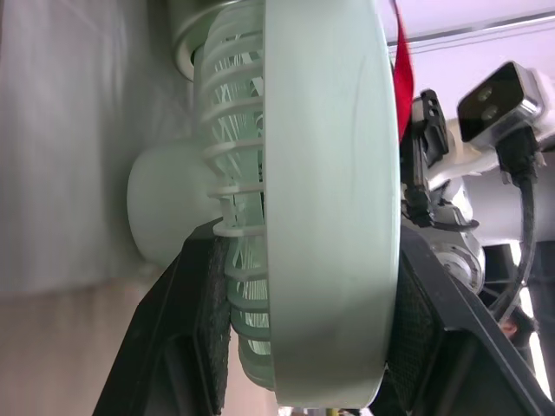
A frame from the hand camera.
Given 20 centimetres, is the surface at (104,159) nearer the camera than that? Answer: yes
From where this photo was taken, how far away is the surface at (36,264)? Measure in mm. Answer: Close to 82 millimetres.
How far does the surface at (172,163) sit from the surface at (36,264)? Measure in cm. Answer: Looks like 4.4 centimetres.
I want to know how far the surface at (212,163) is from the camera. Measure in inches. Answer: The camera is 3.0 inches from the surface at (212,163).
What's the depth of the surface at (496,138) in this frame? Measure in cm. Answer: About 20.1 centimetres from the camera.
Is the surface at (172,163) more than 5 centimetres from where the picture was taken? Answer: yes
